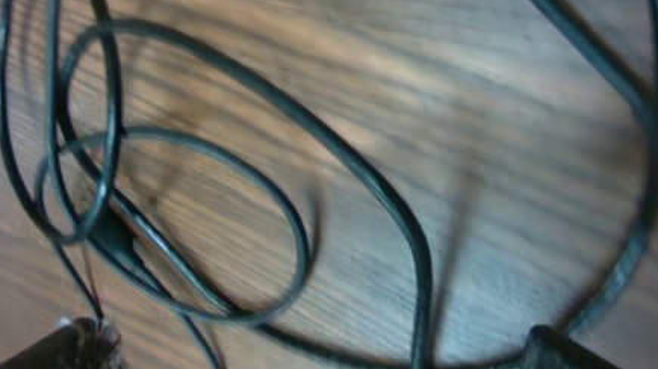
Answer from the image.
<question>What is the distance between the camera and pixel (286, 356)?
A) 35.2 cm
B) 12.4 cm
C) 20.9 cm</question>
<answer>C</answer>
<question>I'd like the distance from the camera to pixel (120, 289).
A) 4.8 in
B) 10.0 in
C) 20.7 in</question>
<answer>B</answer>
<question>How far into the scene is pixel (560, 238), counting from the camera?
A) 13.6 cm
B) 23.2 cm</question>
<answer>A</answer>
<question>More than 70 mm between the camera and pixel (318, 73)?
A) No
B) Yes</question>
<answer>B</answer>
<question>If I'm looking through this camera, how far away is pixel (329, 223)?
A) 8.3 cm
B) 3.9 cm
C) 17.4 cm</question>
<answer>C</answer>
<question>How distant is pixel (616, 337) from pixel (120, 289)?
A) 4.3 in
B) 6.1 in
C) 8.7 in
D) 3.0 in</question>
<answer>C</answer>
